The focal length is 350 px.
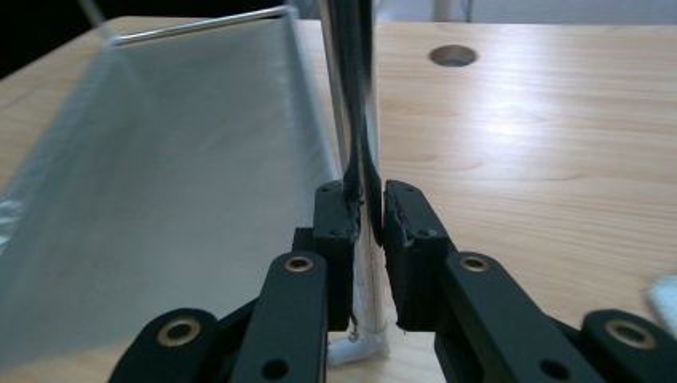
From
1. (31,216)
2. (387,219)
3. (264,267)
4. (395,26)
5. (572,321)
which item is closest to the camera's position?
(387,219)

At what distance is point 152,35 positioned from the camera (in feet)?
1.602

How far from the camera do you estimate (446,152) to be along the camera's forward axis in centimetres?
26.4

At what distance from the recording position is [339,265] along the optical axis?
7.7 cm

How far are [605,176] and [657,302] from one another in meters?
0.092

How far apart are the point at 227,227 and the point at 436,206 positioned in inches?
5.57

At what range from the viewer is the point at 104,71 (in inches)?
16.99

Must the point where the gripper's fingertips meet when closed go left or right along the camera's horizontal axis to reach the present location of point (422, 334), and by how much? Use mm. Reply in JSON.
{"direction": "right", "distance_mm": 34}

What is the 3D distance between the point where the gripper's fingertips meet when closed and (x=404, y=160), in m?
0.159

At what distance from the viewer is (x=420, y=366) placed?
165 mm

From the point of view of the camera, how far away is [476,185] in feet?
0.781

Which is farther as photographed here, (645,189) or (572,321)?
(645,189)

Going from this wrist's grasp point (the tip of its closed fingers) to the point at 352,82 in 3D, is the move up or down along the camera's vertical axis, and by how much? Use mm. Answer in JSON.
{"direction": "up", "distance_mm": 29}

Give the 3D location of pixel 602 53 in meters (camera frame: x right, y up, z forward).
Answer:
(0.260, 0.135, 0.337)

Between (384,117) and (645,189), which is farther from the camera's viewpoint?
(384,117)

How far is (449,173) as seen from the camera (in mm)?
249

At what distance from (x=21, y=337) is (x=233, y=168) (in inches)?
6.39

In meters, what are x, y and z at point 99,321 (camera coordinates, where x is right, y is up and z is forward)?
(-0.137, -0.075, 0.199)

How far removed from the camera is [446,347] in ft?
0.234

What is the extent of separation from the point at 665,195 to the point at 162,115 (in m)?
0.409

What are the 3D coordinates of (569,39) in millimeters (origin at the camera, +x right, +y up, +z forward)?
(245, 161, 364)

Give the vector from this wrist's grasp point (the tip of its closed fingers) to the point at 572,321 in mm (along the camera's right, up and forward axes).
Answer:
(108, -58, 59)

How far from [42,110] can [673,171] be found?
0.573m

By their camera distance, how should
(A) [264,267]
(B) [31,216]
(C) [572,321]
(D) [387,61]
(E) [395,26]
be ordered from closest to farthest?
1. (C) [572,321]
2. (A) [264,267]
3. (B) [31,216]
4. (D) [387,61]
5. (E) [395,26]

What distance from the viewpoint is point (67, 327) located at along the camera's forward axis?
19.8 cm

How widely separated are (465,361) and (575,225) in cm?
18.7
